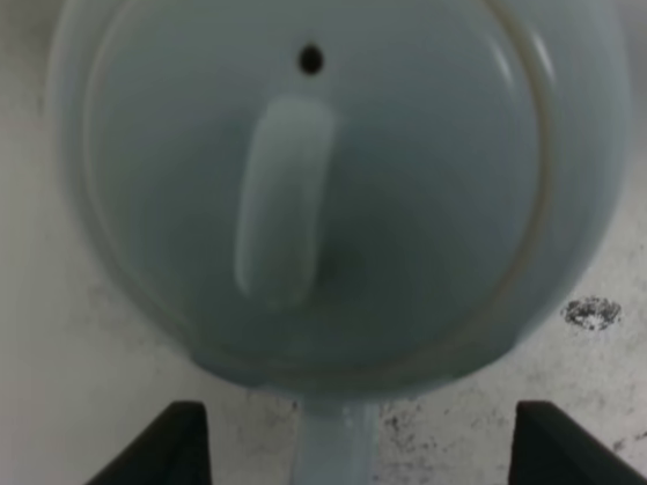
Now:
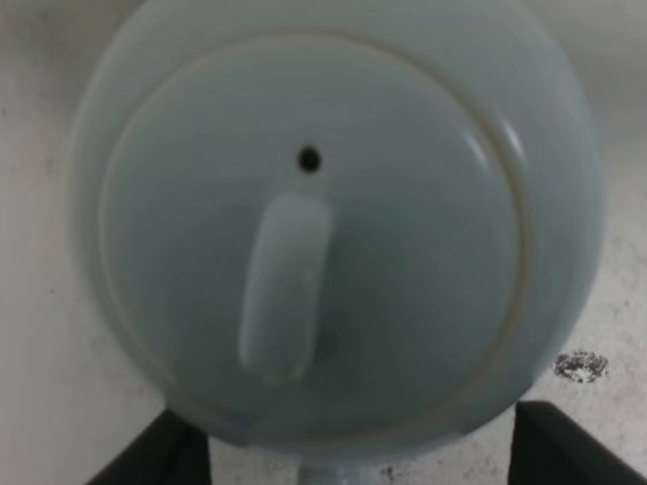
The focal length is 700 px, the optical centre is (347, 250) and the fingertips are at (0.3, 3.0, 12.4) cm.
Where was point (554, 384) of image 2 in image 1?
[565, 332]
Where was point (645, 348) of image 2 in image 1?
out of view
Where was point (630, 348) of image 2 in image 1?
[644, 294]
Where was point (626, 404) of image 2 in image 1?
[639, 352]
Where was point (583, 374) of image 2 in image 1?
[595, 321]
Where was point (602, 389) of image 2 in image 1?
[614, 337]
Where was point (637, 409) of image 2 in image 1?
out of view
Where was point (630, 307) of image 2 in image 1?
[645, 251]
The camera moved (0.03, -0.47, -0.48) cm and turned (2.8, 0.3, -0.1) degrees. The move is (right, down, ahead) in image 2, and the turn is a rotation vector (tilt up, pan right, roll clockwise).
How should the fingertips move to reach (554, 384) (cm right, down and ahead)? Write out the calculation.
Match in image 1: (565, 332)
Lens distortion: small
With the camera's turn undone = (565, 332) rotated by (-2.8, -0.3, 0.1) degrees = (562, 367)
Shift in y = 367 - 384 = -17 px
Pixels from centre = 367 - 250 = 117 px
Depth = (focal length · move down - pixels from centre · move ahead) / shift = (700 · (-0.47) - 117 · (-0.48)) / (-17) = (-329 - (-56.16)) / (-17) = -272.84 / (-17) = 16.0 cm
Right of the camera = (x - centre x) · depth / focal length = (554 - 347) · 16.0 / 700 = 4.7 cm
Down from the camera = (y - centre y) · depth / focal length = (384 - 250) · 16.0 / 700 = 3.1 cm
From the fingertips = (right, down, depth) - fingertips = (4.7, 3.1, 16.0) - (0.3, 3.0, 12.4) = (4.4, 0.1, 3.6) cm
Is that point where the fingertips would close? no
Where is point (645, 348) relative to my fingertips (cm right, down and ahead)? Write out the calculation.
Match in image 1: out of view, so can't triangulate
Depth ≈ 15.3 cm
Right of the camera = (x - centre x) · depth / focal length = (645 - 347) · 15.3 / 700 = 6.5 cm
Down from the camera = (y - centre y) · depth / focal length = (348 - 250) · 15.3 / 700 = 2.1 cm
From the fingertips = (right, down, depth) - fingertips = (6.5, 2.1, 15.3) - (0.3, 3.0, 12.4) = (6.2, -0.9, 2.9) cm
Is that point where the fingertips would close? no
